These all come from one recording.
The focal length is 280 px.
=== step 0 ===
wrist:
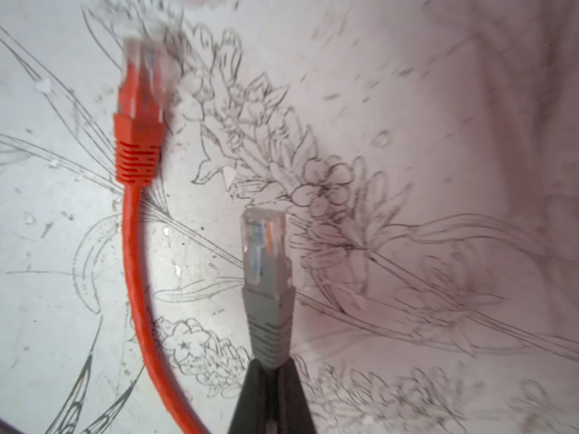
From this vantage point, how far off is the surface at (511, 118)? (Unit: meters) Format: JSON {"answer_m": 0.110}
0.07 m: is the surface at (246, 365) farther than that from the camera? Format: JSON {"answer": true}
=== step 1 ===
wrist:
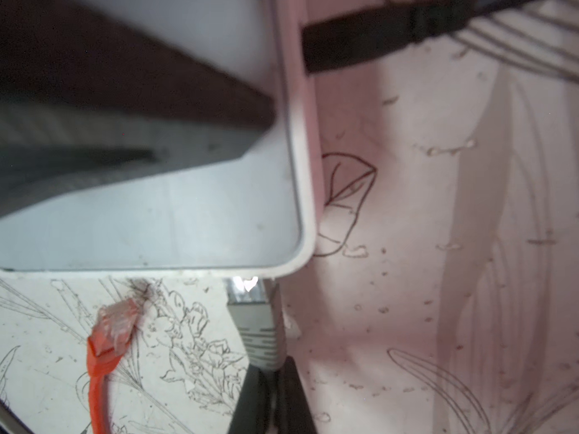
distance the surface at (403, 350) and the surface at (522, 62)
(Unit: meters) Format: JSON {"answer_m": 0.077}
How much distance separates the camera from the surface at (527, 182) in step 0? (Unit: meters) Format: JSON {"answer_m": 0.116}
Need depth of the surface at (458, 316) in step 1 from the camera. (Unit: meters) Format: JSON {"answer_m": 0.085}
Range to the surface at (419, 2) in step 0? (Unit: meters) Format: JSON {"answer_m": 0.097}
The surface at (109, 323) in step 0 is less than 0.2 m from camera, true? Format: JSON {"answer": true}
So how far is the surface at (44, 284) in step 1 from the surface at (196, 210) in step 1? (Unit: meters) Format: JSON {"answer_m": 0.109}
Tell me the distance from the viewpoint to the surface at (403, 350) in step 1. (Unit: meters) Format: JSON {"answer_m": 0.093}
